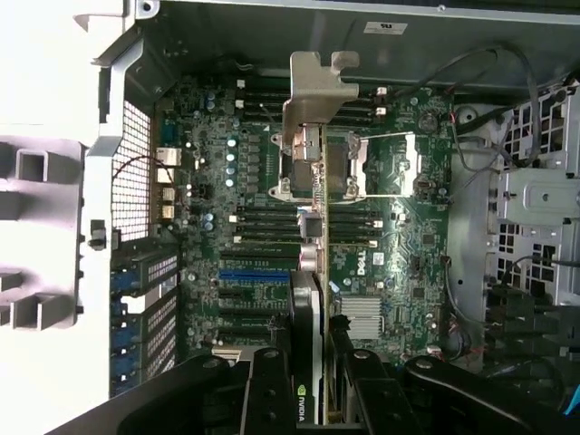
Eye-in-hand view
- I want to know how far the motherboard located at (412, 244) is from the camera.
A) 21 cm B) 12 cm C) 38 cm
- C
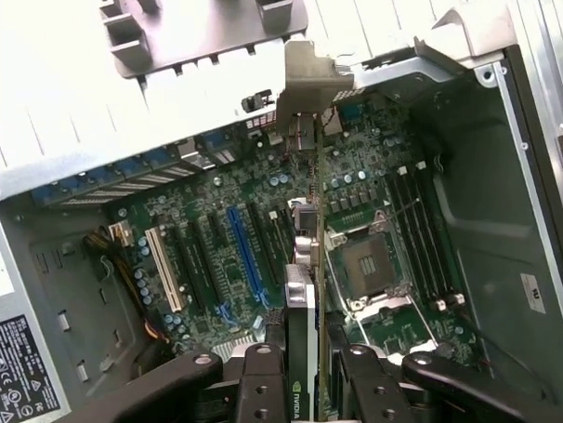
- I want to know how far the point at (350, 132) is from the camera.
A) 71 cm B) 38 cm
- B
